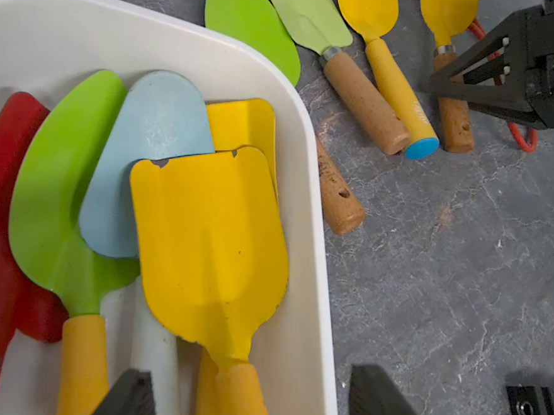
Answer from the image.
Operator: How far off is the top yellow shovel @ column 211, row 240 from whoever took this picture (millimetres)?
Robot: around 196 millimetres
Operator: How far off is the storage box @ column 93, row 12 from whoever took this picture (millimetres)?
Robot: around 173 millimetres
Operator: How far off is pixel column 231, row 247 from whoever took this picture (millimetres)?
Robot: around 197 millimetres
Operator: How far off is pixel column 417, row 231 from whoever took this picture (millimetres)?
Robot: around 317 millimetres
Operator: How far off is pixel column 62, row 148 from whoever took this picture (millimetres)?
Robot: around 185 millimetres
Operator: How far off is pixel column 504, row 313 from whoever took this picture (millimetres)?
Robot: around 329 millimetres
